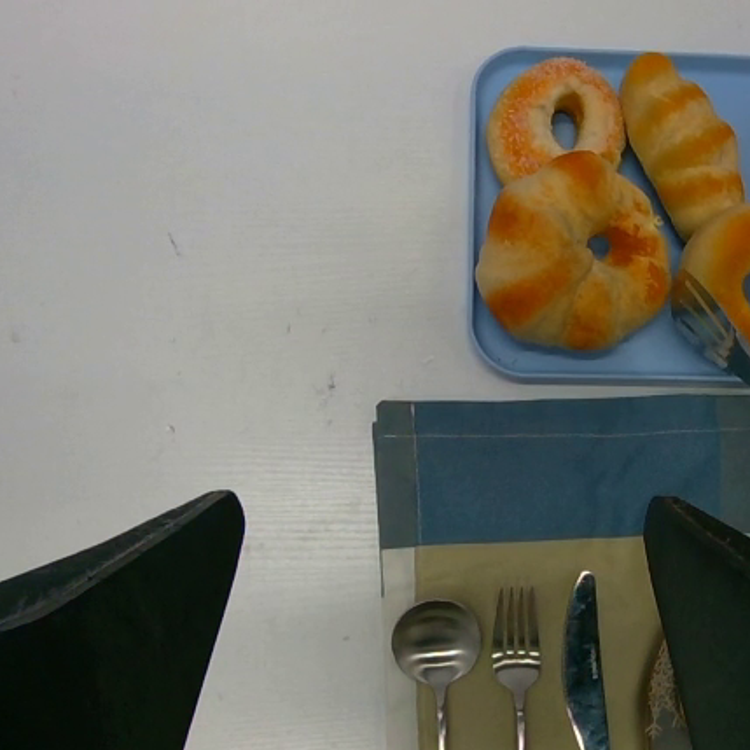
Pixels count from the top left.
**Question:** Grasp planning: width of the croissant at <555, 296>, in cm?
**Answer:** Approximately 11.2 cm.

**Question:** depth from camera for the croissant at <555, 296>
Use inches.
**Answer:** It's roughly 14.4 in from the lens.

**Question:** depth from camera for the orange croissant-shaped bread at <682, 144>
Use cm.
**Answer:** 39.5 cm from the camera.

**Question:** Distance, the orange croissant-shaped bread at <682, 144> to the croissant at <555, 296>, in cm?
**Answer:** My estimate is 12.7 cm.

